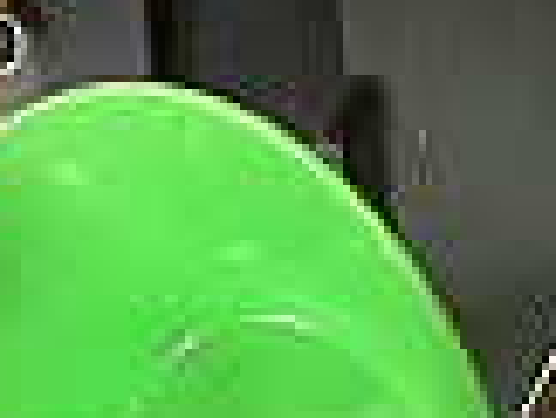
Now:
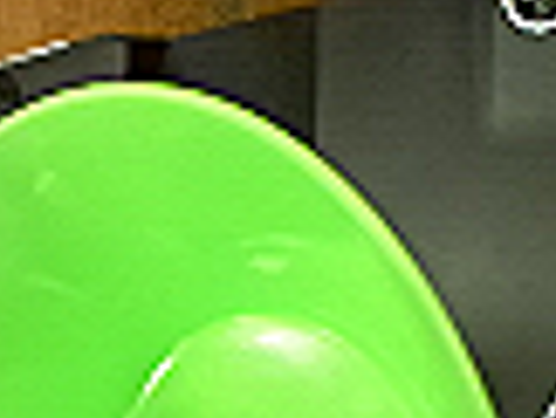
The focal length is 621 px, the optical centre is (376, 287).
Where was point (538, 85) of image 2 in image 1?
out of view
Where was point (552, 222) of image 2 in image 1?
out of view
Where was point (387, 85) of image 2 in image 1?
out of view
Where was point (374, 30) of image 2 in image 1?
out of view
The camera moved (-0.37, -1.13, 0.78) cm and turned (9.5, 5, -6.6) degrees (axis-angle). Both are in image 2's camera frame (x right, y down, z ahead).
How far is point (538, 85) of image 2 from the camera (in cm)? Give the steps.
In image 1: out of view, so can't triangulate
Depth by eye ≈ 42.3 cm
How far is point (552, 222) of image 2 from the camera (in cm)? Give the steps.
In image 1: out of view, so can't triangulate
Depth by eye ≈ 41.0 cm
